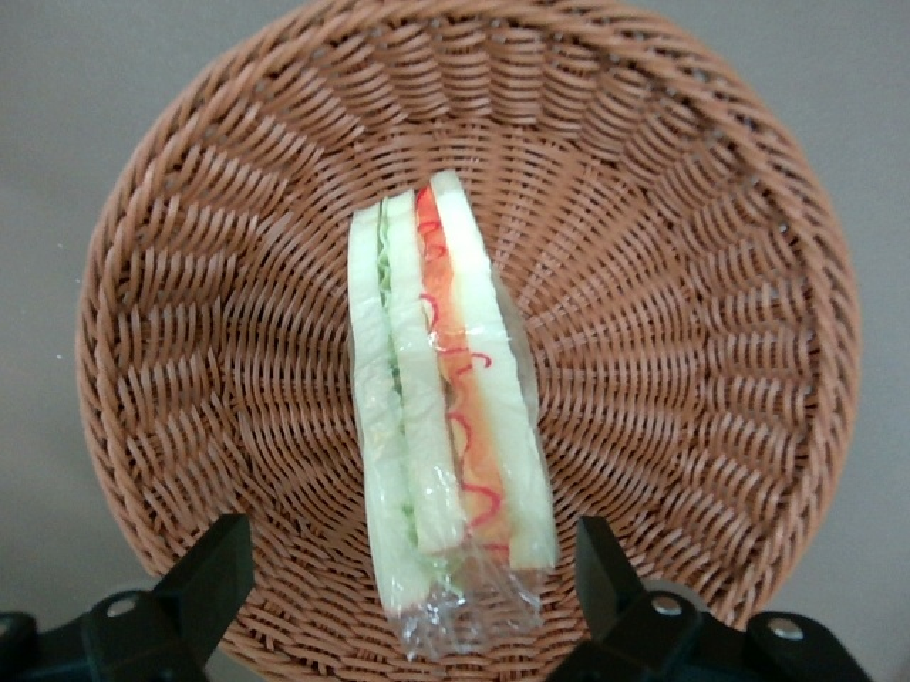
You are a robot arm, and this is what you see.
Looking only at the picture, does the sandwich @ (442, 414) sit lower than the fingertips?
No.
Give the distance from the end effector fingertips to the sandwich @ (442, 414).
About 0.036 metres.
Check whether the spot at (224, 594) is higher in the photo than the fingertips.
No.
